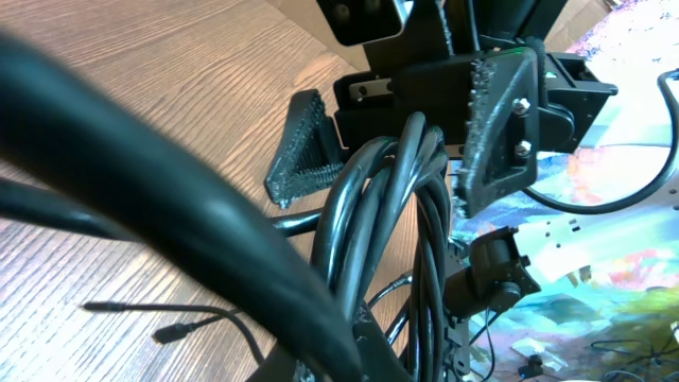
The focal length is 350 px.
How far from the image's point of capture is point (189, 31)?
606 mm

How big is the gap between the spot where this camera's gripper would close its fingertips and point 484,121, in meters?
0.095

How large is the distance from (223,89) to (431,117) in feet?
1.494

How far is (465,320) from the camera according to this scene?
1.599 ft

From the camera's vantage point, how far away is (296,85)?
0.694m

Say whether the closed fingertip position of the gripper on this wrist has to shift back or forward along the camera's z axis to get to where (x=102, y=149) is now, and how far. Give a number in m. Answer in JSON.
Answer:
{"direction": "back", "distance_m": 0.050}

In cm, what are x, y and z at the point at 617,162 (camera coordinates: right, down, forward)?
(72.0, -7.4, 88.5)

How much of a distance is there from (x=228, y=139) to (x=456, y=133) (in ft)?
1.261

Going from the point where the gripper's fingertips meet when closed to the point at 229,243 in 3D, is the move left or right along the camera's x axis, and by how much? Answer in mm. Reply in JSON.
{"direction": "left", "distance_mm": 16}

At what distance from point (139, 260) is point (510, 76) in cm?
35.7

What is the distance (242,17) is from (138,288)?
61.7 centimetres

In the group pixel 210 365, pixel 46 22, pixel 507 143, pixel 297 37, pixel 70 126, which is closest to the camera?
pixel 70 126

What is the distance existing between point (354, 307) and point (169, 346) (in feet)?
0.998

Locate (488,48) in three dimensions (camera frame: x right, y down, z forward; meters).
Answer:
(0.098, -0.094, 0.226)

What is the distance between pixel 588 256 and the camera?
39.3 cm

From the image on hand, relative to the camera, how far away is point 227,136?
508 millimetres

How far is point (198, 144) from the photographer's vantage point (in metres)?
0.471

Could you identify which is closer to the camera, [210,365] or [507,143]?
[507,143]

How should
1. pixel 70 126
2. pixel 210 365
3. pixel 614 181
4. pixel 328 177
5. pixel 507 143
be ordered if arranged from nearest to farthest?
pixel 70 126, pixel 507 143, pixel 328 177, pixel 210 365, pixel 614 181

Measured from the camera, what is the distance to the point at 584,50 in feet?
2.493

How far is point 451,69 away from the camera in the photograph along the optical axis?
181 millimetres

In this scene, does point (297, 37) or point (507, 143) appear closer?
point (507, 143)

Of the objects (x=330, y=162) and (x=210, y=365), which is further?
(x=210, y=365)

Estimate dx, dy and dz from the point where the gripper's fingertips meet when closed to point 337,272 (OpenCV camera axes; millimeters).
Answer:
(0, -14, -9)

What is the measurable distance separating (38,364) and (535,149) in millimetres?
370

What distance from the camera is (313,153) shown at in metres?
0.219

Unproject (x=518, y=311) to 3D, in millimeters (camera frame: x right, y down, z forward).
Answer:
(697, 471, 1344)
